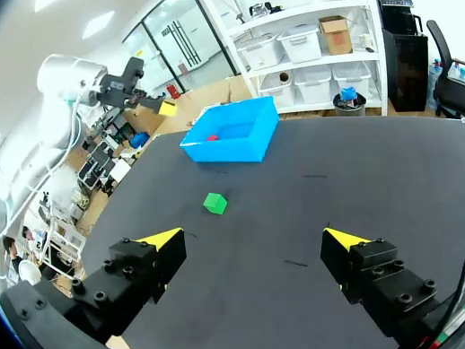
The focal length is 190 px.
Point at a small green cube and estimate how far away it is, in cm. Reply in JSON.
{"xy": [214, 202], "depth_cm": 34.8}
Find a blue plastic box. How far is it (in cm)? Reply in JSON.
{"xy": [242, 126], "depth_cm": 54.4}
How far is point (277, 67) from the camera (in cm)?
131.5
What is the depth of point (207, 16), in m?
2.58
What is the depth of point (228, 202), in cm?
37.2
